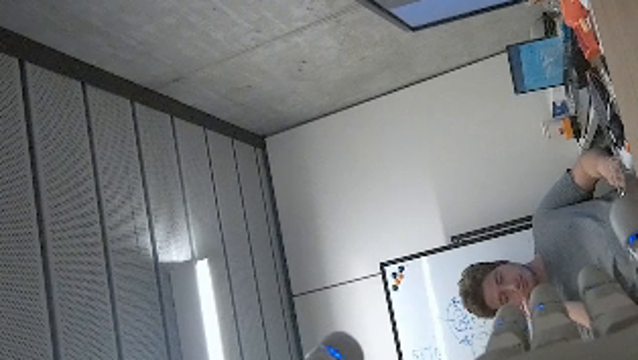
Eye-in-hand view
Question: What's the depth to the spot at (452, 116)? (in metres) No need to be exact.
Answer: 2.30 m

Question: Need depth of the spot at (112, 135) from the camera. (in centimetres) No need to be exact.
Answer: 195 cm

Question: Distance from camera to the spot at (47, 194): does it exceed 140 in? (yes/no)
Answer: no

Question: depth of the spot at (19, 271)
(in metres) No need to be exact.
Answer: 1.53 m

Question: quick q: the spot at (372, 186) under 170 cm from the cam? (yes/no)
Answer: no

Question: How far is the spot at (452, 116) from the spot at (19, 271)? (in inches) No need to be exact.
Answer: 71 in

